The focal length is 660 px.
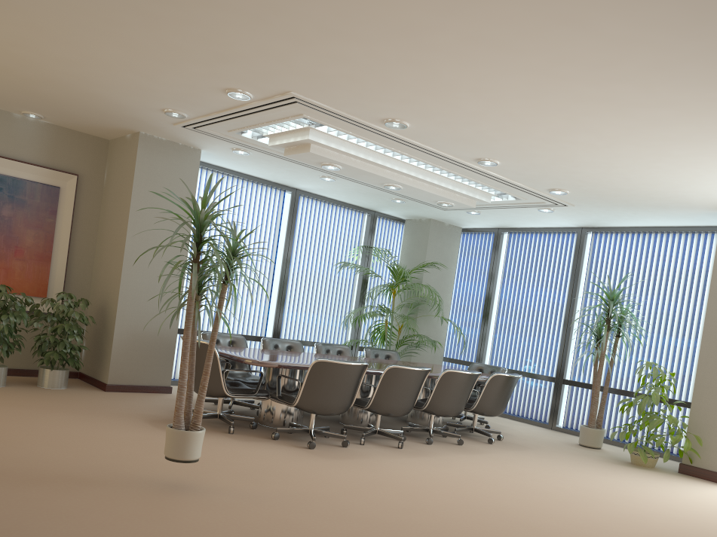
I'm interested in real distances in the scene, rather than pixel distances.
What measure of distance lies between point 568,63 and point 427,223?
6840 millimetres

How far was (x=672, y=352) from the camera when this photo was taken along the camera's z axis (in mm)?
8777

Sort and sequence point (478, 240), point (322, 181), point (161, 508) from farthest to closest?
1. point (478, 240)
2. point (322, 181)
3. point (161, 508)

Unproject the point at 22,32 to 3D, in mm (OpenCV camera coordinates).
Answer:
(-2523, -1759, 5178)

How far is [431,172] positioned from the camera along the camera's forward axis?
308 inches

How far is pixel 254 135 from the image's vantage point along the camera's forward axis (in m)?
7.37

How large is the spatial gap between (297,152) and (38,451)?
12.6 feet

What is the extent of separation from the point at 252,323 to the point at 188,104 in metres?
4.11

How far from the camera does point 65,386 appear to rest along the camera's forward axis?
7457mm

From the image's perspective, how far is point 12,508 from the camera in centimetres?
345

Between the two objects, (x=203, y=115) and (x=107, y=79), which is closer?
(x=107, y=79)

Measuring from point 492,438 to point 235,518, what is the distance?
4.60m

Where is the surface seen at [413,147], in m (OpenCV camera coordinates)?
(0.55, -1.20, 6.85)

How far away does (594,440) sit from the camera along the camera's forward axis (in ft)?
27.8

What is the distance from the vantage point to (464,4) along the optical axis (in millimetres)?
3791

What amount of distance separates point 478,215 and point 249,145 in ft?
13.0

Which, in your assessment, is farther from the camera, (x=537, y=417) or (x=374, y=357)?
(x=537, y=417)

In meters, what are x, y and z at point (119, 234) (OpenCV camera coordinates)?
(-2.82, -0.40, 7.92)

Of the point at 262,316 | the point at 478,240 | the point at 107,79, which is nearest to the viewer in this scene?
the point at 107,79

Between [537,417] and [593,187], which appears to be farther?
[537,417]

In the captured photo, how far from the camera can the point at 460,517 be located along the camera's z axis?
176 inches

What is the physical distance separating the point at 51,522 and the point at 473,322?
882cm

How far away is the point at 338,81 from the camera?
527 cm
